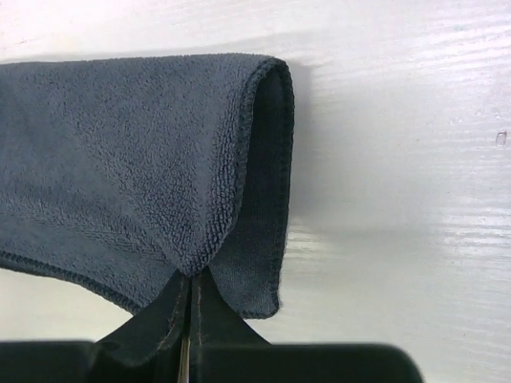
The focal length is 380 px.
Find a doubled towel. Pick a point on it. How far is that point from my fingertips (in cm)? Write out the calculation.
Where the fingertips would meet: at (193, 274), depth ~ 14.9 cm
Doubled towel: at (102, 175), depth ~ 19.0 cm
Forward = object depth - fingertip depth = 19.0 - 14.9 = 4.1 cm
Right of the fingertips ~ -4.7 cm
Down from the fingertips ~ -4.4 cm
Distance = sqrt(forward**2 + right**2 + down**2) = sqrt(4.1**2 + (-4.7)**2 + (-4.4)**2) = 7.6 cm
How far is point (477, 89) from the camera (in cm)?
14.2
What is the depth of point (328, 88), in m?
0.17
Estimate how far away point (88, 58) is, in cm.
21.4
